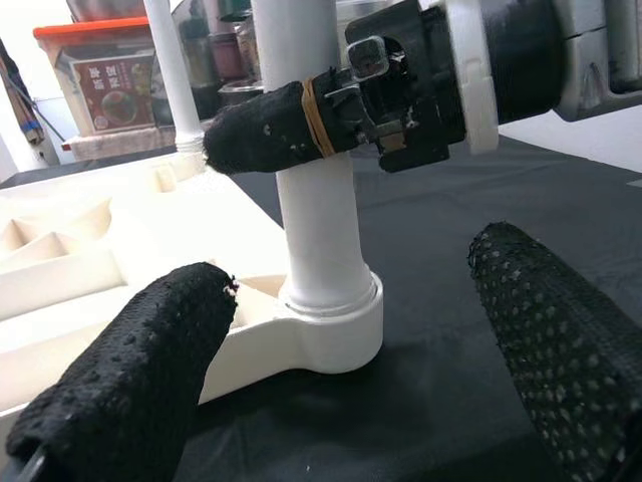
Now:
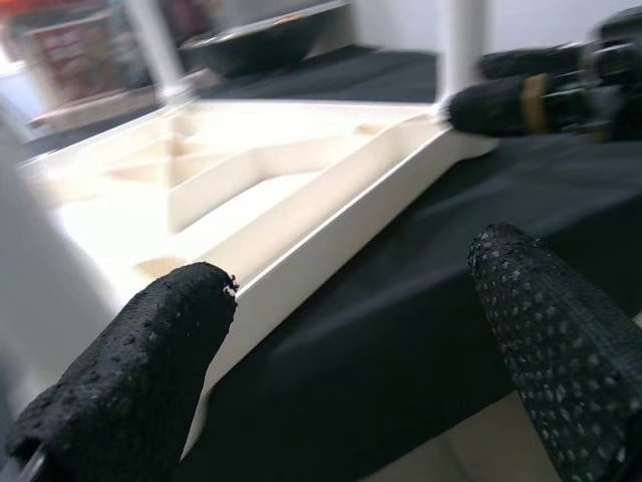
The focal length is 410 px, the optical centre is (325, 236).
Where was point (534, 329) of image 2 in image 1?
on the gripper
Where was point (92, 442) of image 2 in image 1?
on the gripper
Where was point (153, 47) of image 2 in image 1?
[181, 92]
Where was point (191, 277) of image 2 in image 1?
on the gripper
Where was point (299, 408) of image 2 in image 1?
out of view
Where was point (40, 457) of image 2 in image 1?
on the gripper
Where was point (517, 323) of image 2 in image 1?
on the gripper
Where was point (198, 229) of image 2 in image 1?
hidden
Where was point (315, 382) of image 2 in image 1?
out of view
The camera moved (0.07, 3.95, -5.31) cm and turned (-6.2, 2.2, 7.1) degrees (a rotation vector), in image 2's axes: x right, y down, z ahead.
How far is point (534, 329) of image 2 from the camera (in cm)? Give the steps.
Same point in image 1: it moves with the camera, so can't triangulate
Depth by eye ≈ 7.2 cm
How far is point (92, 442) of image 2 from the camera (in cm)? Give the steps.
Same point in image 1: it moves with the camera, so can't triangulate
Depth by eye ≈ 5.2 cm
